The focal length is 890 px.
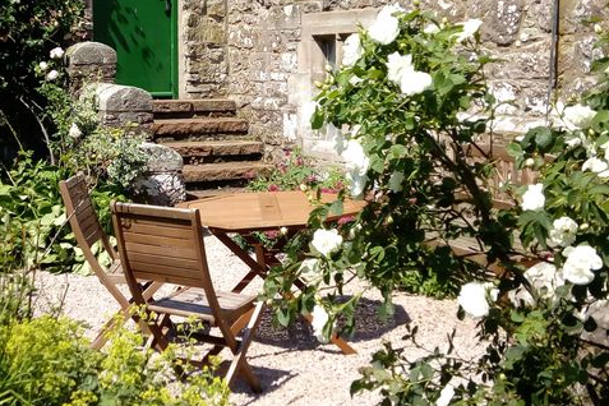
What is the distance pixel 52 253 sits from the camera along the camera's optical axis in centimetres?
620

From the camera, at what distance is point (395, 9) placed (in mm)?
2414

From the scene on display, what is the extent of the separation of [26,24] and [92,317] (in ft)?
11.4

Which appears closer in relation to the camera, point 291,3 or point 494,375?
point 494,375

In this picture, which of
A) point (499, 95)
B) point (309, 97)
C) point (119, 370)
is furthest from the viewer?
point (309, 97)

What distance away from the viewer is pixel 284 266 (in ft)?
9.07

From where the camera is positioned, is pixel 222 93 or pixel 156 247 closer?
pixel 156 247

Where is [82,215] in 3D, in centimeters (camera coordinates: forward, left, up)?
(455, 115, -7)

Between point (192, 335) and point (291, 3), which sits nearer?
point (192, 335)

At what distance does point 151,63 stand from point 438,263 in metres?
6.79

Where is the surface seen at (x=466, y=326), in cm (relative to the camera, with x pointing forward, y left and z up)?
(513, -87, -66)

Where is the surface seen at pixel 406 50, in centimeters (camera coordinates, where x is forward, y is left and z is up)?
(236, -26, 40)

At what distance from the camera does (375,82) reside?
236 cm

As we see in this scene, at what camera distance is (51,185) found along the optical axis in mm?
6712

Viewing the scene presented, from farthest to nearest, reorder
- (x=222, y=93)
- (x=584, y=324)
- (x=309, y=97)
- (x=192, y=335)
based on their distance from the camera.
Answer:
(x=222, y=93)
(x=309, y=97)
(x=192, y=335)
(x=584, y=324)

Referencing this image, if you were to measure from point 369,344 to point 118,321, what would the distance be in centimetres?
135

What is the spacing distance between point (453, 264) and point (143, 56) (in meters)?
6.79

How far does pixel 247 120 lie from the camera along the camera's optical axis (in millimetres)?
8775

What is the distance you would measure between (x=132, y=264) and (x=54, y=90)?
3659 millimetres

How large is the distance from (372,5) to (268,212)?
9.41 ft

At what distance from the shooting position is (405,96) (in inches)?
90.8

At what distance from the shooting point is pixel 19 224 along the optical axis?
16.8 ft

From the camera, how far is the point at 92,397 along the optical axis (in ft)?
9.58
